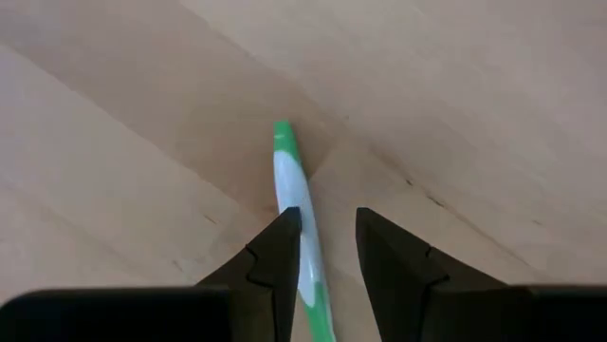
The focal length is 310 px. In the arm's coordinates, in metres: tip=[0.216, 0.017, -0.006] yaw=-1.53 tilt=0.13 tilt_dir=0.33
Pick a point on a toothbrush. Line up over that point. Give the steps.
Toothbrush: at (289, 180)
Spot straight below the gripper: (330, 208)
Gap right in the image ~ -0.015 m
Gap up in the image ~ 0.014 m
Image right, in the arm's axes = (cos(yaw), sin(yaw)) = (cos(-1.53), sin(-1.53)) = (0.041, -0.999)
Image up, in the arm's axes = (-sin(yaw), cos(yaw)) = (0.999, 0.041)
Move = gap right * image right + gap up * image up = -0.015 * (0.041, -0.999) + 0.014 * (0.999, 0.041) = (0.013, 0.016) m
New position = tip + move = (0.216, 0.017) + (0.013, 0.016) = (0.229, 0.033) m
Distance to move = sqrt(0.013**2 + 0.016**2) = 0.021 m
Lined up before the move (within 0.02 m)? 0.021 >= 0.02, so no
